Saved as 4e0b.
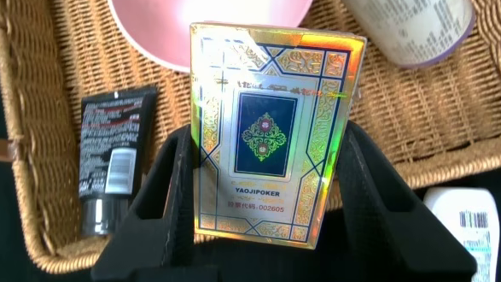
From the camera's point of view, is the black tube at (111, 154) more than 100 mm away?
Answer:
Yep
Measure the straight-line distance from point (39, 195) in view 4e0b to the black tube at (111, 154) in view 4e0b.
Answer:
58 mm
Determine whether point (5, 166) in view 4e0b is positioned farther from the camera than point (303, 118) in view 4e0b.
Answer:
Yep
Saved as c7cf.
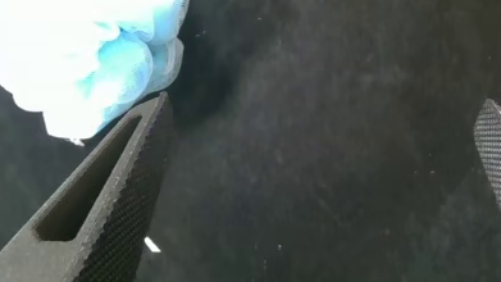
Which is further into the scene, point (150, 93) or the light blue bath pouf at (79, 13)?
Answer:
Point (150, 93)
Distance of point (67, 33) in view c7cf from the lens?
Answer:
234 mm
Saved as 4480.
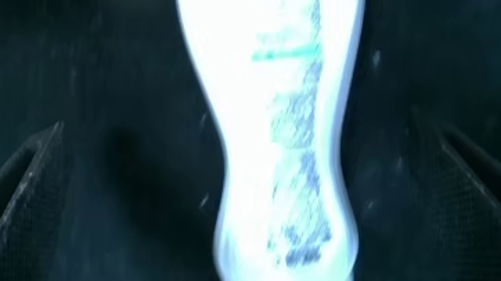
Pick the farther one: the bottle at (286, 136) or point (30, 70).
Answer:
Point (30, 70)
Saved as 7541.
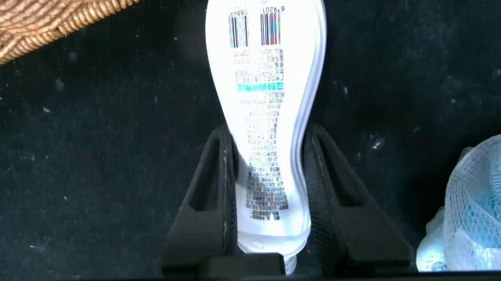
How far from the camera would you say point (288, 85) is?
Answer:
98 mm
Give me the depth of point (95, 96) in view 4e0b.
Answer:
254 mm
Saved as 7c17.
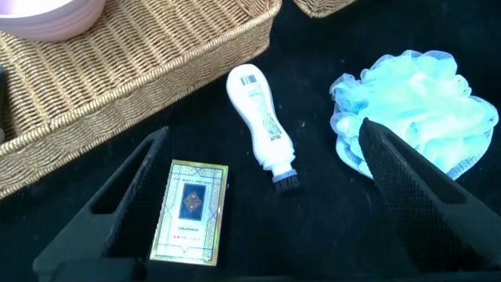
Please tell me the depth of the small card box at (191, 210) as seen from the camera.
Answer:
246 mm
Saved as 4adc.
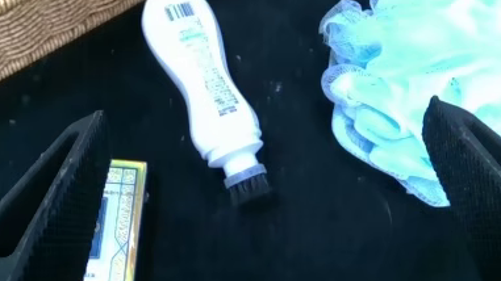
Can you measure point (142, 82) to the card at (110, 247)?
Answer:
113 mm
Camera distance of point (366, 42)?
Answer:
242 mm
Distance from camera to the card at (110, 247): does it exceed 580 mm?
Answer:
Nope
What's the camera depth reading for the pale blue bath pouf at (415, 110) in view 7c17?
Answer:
219 mm
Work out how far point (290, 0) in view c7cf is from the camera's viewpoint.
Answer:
285 mm
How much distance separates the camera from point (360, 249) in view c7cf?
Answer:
221 mm
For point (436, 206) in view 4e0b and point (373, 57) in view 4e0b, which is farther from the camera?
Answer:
Point (373, 57) in view 4e0b
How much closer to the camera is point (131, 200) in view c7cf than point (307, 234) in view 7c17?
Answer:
166 mm
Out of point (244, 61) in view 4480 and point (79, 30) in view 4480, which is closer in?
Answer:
Point (244, 61) in view 4480
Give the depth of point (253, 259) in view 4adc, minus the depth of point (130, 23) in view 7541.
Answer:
145 mm
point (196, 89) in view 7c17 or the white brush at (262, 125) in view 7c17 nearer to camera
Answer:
The white brush at (262, 125) in view 7c17
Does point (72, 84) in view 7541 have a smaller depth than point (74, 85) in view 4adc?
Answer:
Yep
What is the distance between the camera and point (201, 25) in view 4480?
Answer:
109 mm
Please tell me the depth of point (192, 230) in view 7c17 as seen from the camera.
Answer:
240 mm
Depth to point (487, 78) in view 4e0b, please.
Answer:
237 mm
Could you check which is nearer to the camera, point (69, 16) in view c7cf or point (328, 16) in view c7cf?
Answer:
Point (69, 16) in view c7cf
